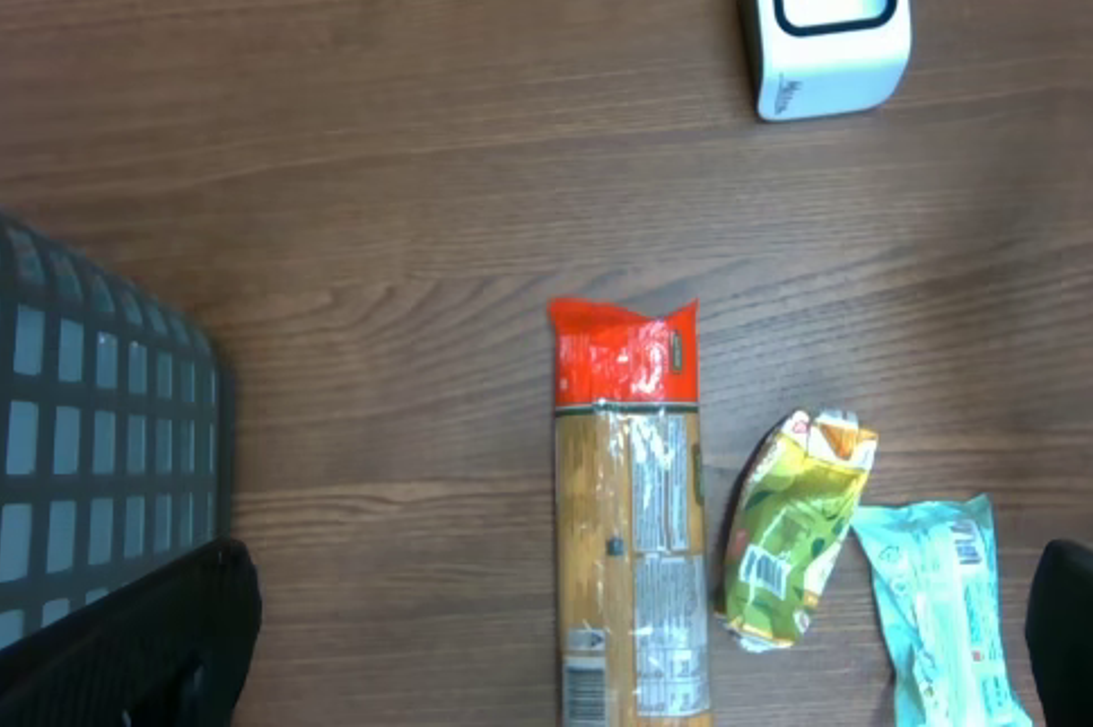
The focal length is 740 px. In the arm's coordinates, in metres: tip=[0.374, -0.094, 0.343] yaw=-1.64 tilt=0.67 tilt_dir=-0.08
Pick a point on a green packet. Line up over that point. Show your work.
Green packet: at (811, 466)
Where the gripper would land: (621, 508)
Offset right in the image ≈ 0.106 m
Offset up in the image ≈ 0.023 m
Image right, in the arm's axes = (cos(yaw), sin(yaw)) = (cos(-1.64), sin(-1.64)) = (-0.069, -0.998)
Image up, in the arm's axes = (-sin(yaw), cos(yaw)) = (0.998, -0.069)
Move = offset right · image right + offset up · image up = 0.106 · (-0.069, -0.998) + 0.023 · (0.998, -0.069) = (0.016, -0.107) m
Target = tip + move = (0.374, -0.094) + (0.016, -0.107) = (0.390, -0.201) m
Length of the move = √(0.016² + (-0.107)²) = 0.108 m
Lined up already (within 0.02 m)? 0.108 ≥ 0.02, so no
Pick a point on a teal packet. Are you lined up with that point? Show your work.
Teal packet: at (927, 538)
Where the gripper would land: (621, 508)
Offset right in the image ≈ 0.175 m
Offset up in the image ≈ -0.016 m
Image right, in the arm's axes = (cos(yaw), sin(yaw)) = (cos(-1.64), sin(-1.64)) = (-0.069, -0.998)
Image up, in the arm's axes = (-sin(yaw), cos(yaw)) = (0.998, -0.069)
Move = offset right · image right + offset up · image up = 0.175 · (-0.069, -0.998) + (-0.016) · (0.998, -0.069) = (-0.028, -0.174) m
Target = tip + move = (0.374, -0.094) + (-0.028, -0.174) = (0.346, -0.268) m
Length of the move = √((-0.028)² + (-0.174)²) = 0.176 m
Lined up (within 0.02 m)? 0.176 ≥ 0.02, so no
